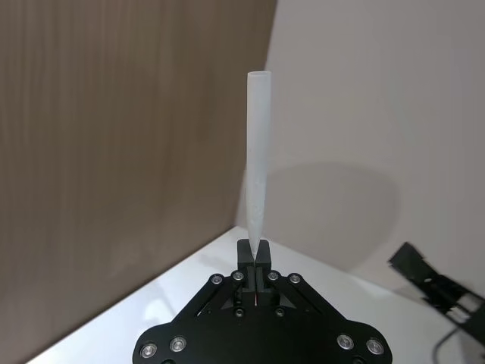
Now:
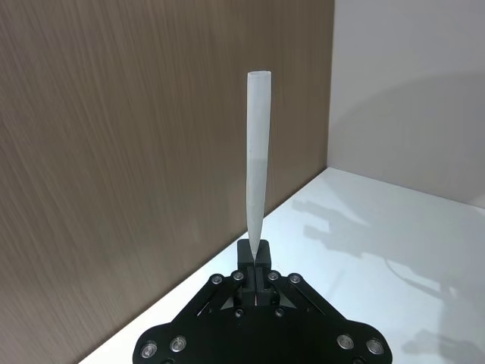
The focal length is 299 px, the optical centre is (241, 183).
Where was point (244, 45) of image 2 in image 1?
[182, 100]
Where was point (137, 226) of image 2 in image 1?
[27, 265]
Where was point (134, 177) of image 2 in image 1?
[40, 207]
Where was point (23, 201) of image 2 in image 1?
out of view
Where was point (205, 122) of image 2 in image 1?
[131, 163]
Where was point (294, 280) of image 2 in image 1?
on the gripper
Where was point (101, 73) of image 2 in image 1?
[34, 90]
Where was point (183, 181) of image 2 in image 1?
[94, 220]
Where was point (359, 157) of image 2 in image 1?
[265, 220]
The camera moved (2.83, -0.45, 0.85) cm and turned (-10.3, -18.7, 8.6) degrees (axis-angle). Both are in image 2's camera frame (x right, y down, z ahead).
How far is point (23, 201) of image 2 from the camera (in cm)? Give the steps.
In image 1: out of view, so can't triangulate
Depth by eye ≈ 27.3 cm
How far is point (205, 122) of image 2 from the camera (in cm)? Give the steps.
In image 1: (131, 163)
Lens distortion: small
With the camera's turn undone = (131, 163) rotated by (10.3, 18.7, -8.6) degrees = (226, 120)
Shift in x = 226 - 205 = 21 px
Pixels from centre = 226 - 241 = -15 px
Depth = (focal length * move right - pixels from centre * move ahead) / shift = (299 * 2.83 - (-15) * 0.85) / 21 = (846.17 - (-12.75)) / 21 = 858.92 / 21 = 40.9 cm
